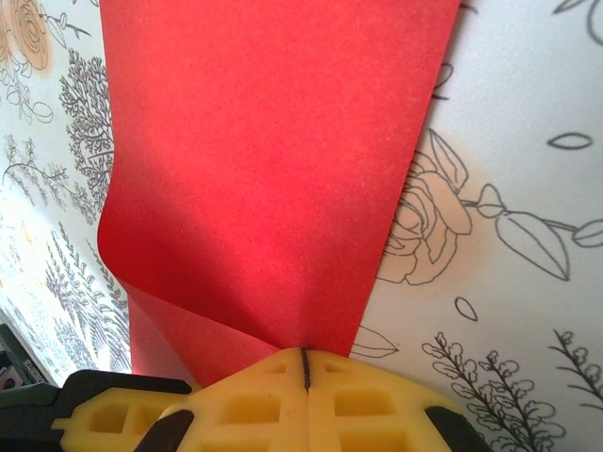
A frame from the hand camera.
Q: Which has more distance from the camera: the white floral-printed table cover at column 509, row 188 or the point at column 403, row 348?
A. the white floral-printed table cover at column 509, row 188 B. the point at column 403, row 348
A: B. the point at column 403, row 348
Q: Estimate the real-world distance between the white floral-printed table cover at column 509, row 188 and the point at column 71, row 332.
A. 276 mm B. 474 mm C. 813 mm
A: A. 276 mm
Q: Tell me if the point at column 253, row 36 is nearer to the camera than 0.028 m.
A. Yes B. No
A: B. No
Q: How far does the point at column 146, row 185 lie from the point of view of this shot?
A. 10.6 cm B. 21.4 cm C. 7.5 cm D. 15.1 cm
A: A. 10.6 cm
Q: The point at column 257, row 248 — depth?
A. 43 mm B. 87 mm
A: B. 87 mm
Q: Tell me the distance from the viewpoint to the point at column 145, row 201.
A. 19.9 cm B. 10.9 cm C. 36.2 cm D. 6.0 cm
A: B. 10.9 cm
